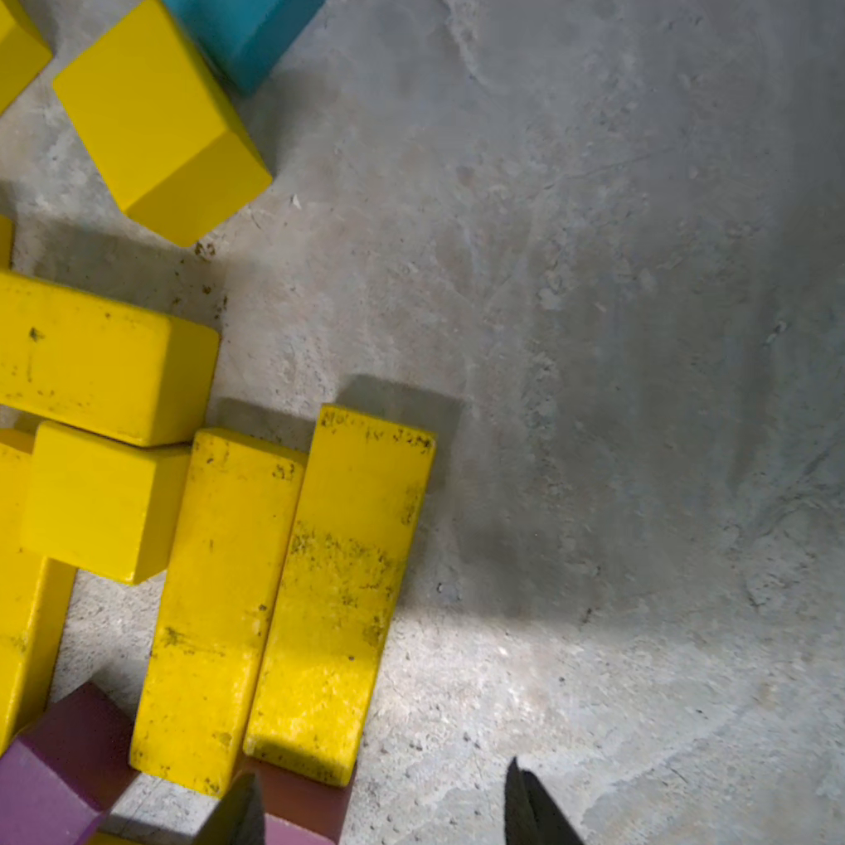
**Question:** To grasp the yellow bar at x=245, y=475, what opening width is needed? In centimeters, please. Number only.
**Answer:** 3.0

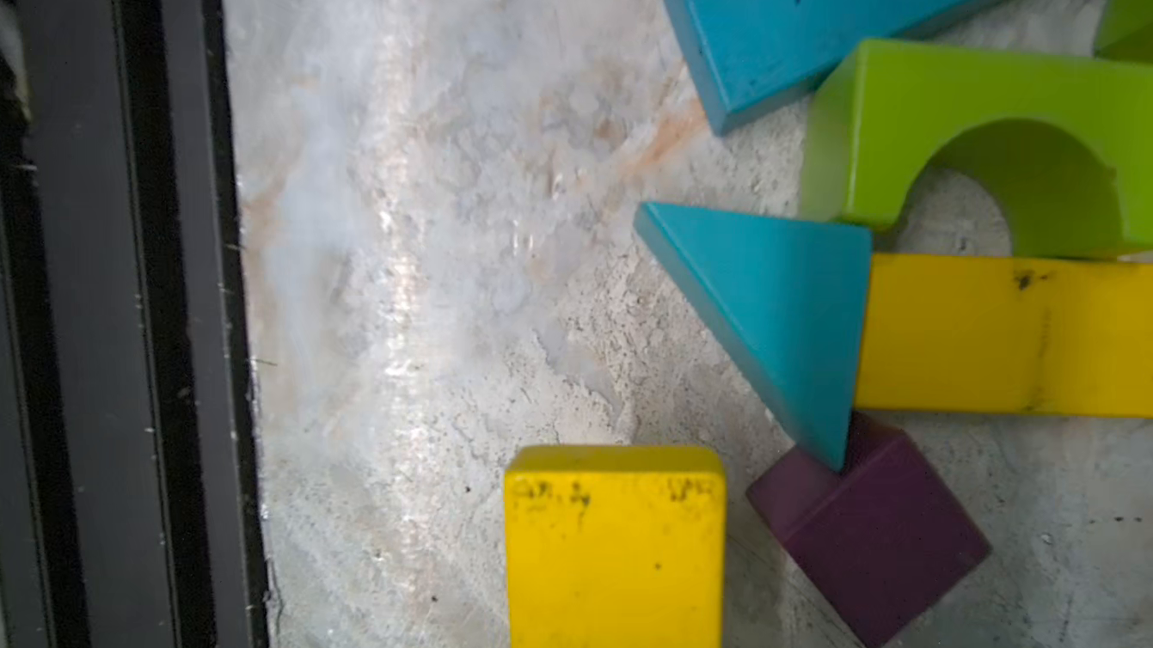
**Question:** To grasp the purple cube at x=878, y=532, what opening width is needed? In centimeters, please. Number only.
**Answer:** 3.0

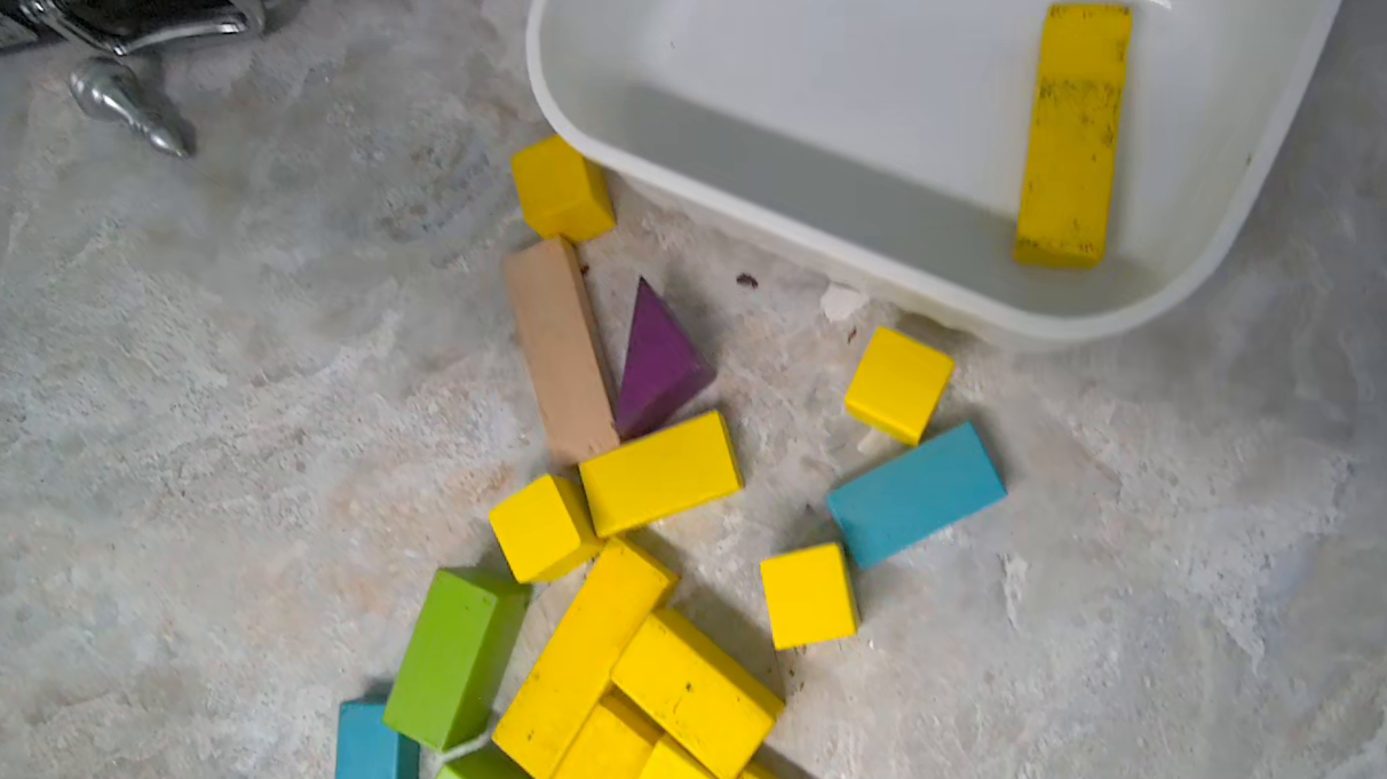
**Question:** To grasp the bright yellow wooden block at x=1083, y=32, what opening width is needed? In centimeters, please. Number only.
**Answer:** 3.1

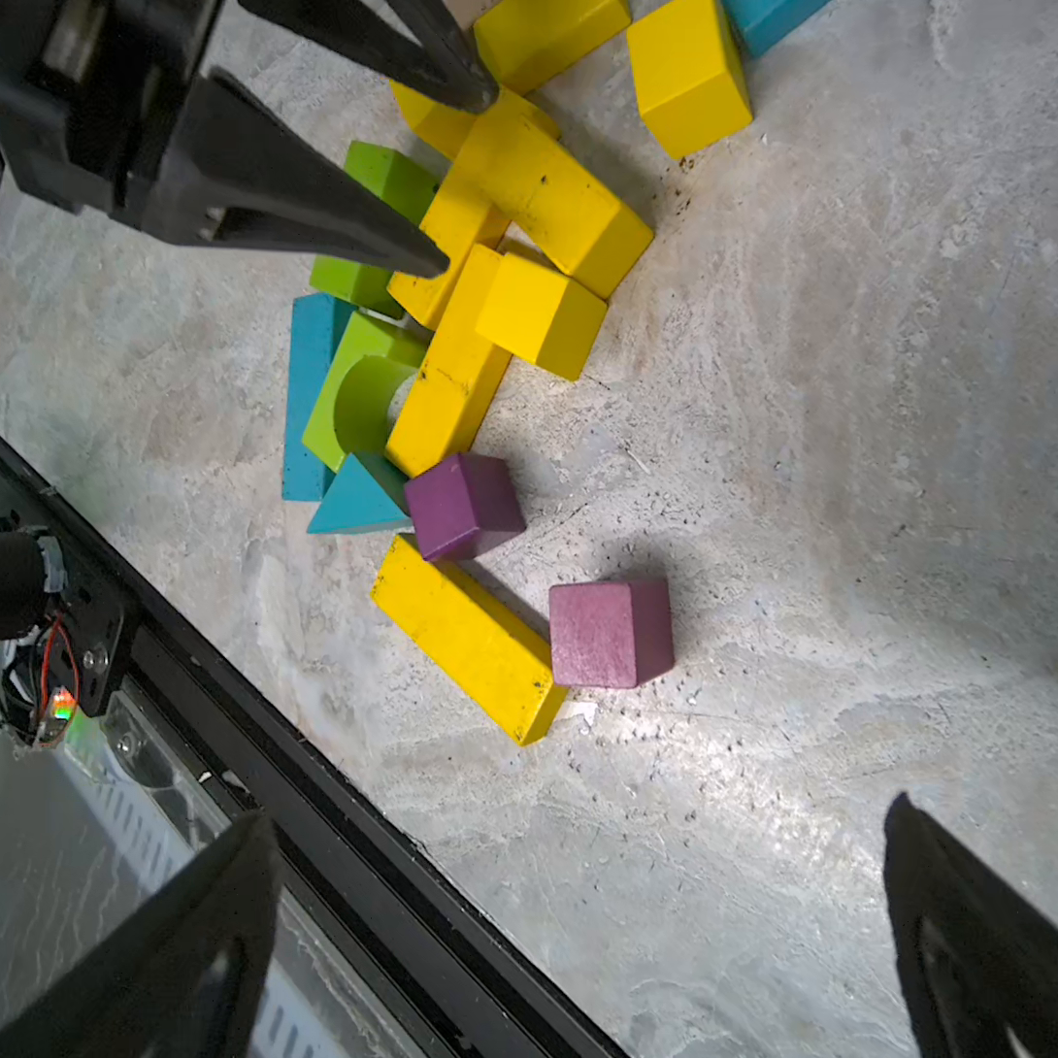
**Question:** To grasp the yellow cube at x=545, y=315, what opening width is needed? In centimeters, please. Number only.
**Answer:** 4.1

